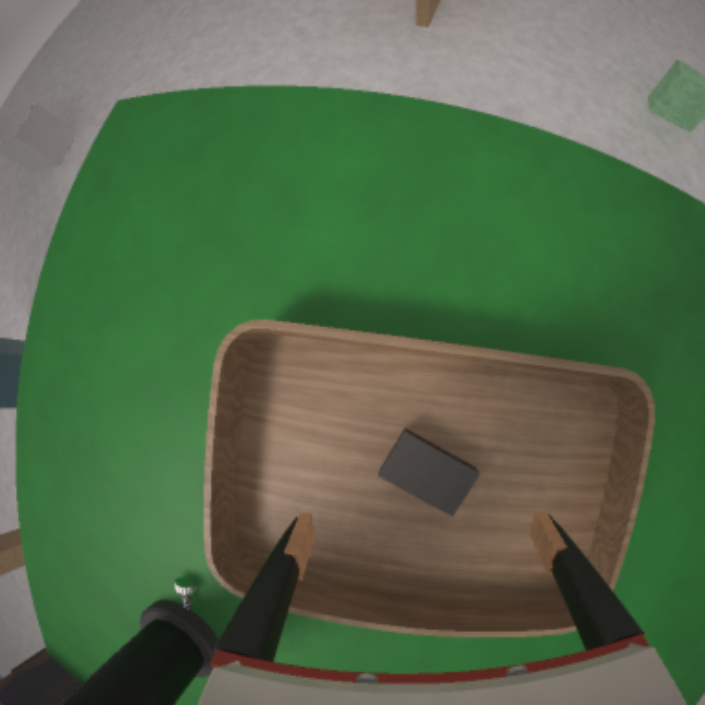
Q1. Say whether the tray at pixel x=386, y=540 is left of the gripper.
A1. Yes

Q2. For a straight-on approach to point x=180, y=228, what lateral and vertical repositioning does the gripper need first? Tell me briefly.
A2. The offset is 8.0 in to the left and 5.8 in up.

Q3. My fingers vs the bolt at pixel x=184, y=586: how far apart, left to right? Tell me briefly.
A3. From here, 7.7 in to the left.

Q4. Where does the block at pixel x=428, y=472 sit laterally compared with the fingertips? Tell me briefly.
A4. Around 0.3 in to the right.

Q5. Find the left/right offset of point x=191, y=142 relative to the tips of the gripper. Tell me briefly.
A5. It's 8.4 in to the left.

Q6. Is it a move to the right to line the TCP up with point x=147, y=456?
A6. No

